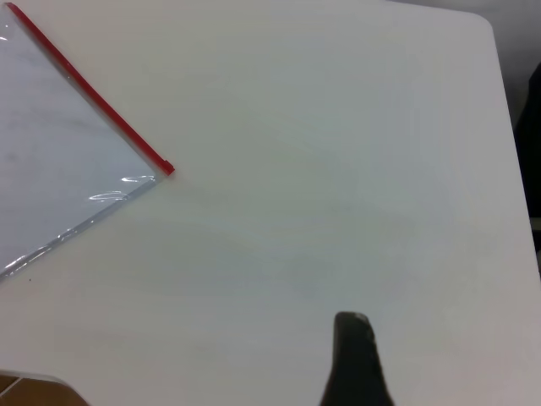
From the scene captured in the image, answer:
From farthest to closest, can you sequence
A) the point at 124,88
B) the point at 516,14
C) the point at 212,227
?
the point at 516,14
the point at 124,88
the point at 212,227

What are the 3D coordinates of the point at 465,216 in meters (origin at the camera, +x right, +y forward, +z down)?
(0.215, 0.558, 0.010)

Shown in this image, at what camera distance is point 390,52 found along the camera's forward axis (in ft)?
2.240

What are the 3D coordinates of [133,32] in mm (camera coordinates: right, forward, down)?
(-169, 663, -224)

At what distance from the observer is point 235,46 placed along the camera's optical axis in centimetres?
66.6

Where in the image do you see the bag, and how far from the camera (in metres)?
(60,161), 0.551 metres

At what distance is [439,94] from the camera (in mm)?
650

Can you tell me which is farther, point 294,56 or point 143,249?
point 294,56

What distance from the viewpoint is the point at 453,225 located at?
55.1 cm

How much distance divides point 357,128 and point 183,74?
22.2 centimetres

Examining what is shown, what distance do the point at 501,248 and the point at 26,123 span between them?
0.529m

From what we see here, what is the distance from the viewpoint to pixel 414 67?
0.672 meters

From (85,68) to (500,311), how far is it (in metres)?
0.533

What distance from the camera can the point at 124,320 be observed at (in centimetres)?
46.9

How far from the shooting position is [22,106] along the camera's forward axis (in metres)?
0.586

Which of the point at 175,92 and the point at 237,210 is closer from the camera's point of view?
the point at 237,210

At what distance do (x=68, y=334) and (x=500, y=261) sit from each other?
426mm

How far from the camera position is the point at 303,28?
694mm
